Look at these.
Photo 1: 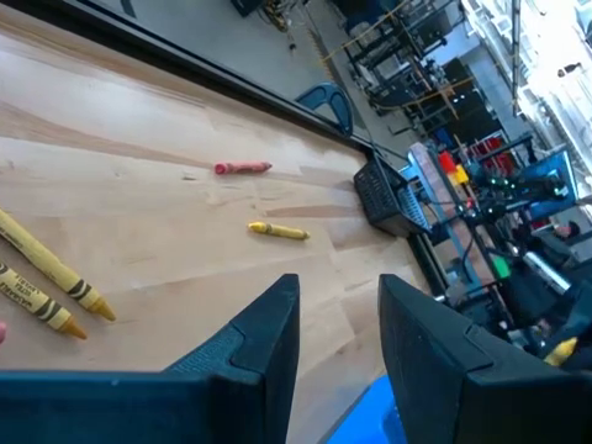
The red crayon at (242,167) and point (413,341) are 30.9 cm apart.
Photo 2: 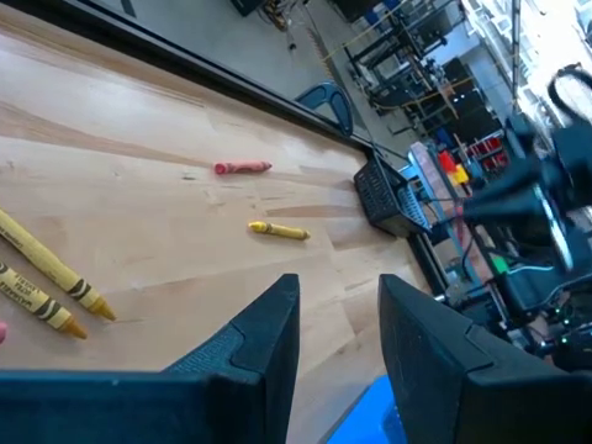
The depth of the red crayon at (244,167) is 37.3 cm.
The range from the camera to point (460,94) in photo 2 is 446.6 cm.
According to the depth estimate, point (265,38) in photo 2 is 371.3 cm from the camera.
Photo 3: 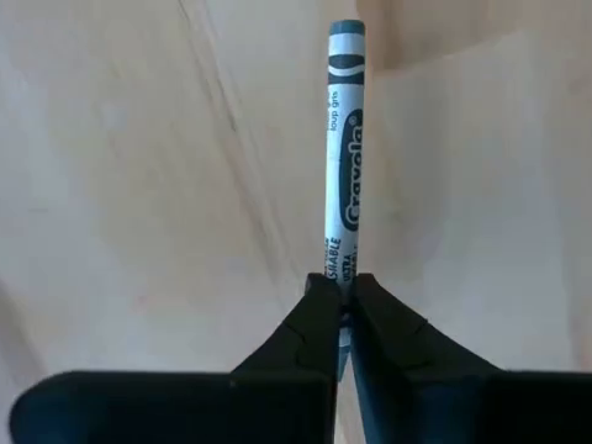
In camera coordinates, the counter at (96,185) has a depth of 11.4 cm.
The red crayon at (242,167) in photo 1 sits 36.9 cm from the camera.
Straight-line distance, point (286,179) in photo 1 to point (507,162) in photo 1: 433.6 cm.
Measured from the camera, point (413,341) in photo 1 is 7.8 cm away.
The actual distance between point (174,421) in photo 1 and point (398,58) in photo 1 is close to 529.5 cm.
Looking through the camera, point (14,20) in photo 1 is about 24.0 cm away.
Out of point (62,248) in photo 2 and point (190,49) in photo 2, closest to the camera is point (62,248) in photo 2.
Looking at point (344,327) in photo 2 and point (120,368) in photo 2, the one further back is point (344,327) in photo 2.
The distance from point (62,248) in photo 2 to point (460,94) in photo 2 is 492.6 cm.
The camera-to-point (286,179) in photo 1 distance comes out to 44.7 cm.
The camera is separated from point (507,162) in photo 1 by 411.8 cm.
